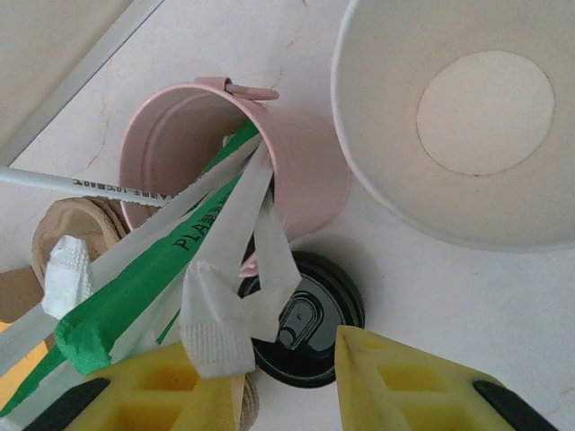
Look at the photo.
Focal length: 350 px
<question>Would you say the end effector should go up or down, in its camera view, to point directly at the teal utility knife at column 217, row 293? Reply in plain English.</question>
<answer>I don't see the teal utility knife anywhere in the frame.</answer>
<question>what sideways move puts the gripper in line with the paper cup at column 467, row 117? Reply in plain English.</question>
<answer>About 9.0 cm right.</answer>
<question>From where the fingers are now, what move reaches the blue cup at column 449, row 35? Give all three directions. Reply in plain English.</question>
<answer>I'd need a view that shows the blue cup, and this one doesn't.</answer>
